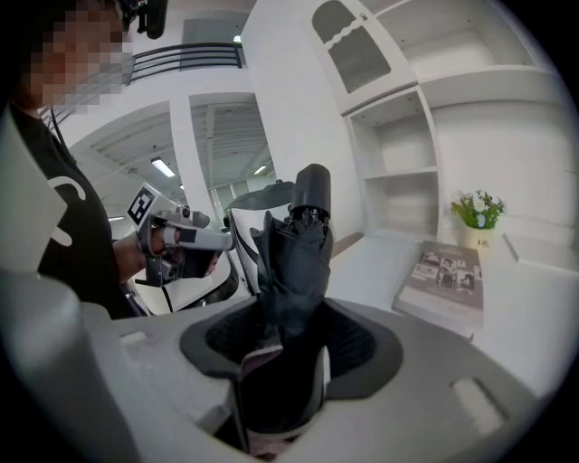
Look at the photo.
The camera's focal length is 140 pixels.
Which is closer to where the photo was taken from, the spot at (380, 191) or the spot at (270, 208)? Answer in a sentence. When the spot at (380, 191) and the spot at (270, 208) are compared by distance to the camera, the closer is the spot at (380, 191).
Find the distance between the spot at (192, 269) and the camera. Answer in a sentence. The spot at (192, 269) appears at a camera distance of 19.8 cm.
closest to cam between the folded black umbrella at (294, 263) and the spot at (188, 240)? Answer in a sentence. For the folded black umbrella at (294, 263) versus the spot at (188, 240), closer to the camera is the folded black umbrella at (294, 263).
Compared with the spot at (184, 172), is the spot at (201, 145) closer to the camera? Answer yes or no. No.
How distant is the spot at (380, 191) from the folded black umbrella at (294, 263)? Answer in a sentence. The folded black umbrella at (294, 263) and the spot at (380, 191) sit about 65.9 cm from each other.
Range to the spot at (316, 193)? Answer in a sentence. The picture puts the spot at (316, 193) at a depth of 11.7 cm.
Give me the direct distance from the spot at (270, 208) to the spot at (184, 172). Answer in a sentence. The direct distance between the spot at (270, 208) and the spot at (184, 172) works out to 103.1 cm.
